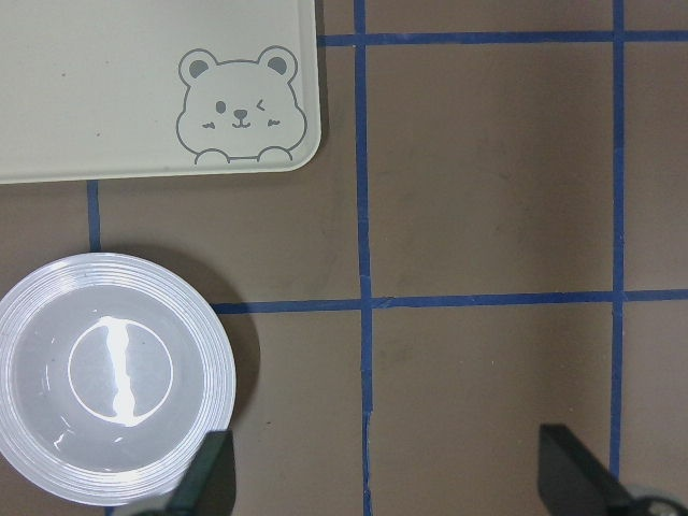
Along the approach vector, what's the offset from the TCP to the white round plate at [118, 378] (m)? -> approximately 0.290 m
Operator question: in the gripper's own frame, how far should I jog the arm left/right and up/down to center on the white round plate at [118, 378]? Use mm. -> left 221 mm, down 86 mm
